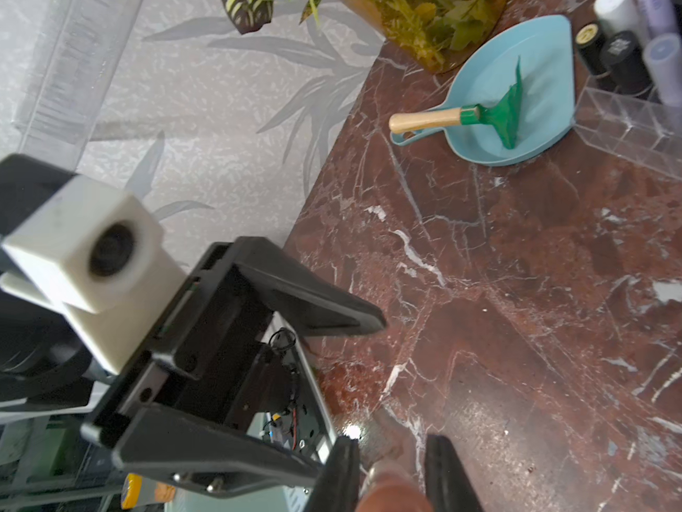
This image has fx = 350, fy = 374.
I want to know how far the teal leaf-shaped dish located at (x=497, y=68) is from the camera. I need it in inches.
About 14.7 inches.
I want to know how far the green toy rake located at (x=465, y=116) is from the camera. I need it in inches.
About 14.1 inches.
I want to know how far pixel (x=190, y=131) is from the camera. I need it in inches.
About 25.1 inches.
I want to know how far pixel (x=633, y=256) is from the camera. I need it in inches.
About 9.1 inches.
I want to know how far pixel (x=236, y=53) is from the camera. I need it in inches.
About 23.8 inches.
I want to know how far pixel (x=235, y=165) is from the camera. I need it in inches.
About 27.1 inches.
